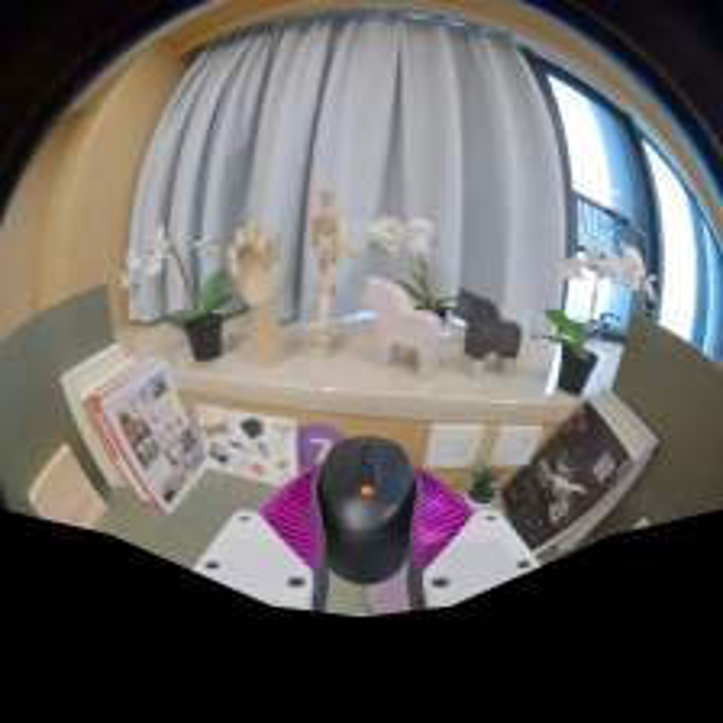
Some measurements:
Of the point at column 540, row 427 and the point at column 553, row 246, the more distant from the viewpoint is the point at column 553, row 246.
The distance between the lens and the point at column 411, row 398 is 41.9 cm.
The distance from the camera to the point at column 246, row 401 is 45.7 cm.
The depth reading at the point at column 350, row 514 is 11.1 cm.
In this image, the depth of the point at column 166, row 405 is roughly 42.9 cm.
